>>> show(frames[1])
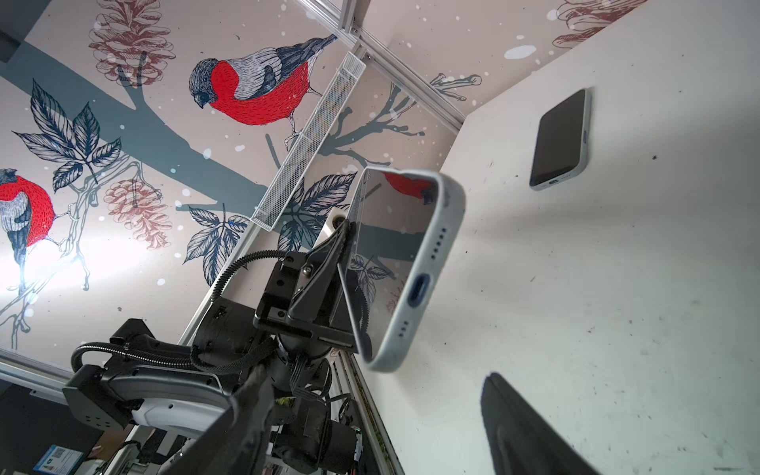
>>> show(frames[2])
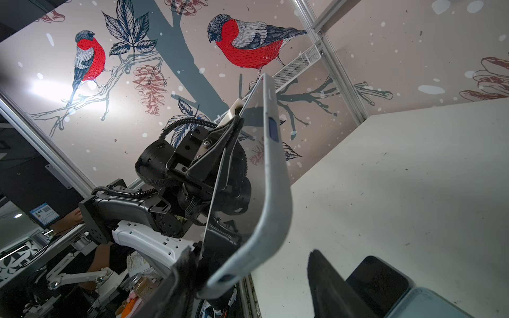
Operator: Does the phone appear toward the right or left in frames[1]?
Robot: Right
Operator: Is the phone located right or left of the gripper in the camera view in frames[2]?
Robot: Right
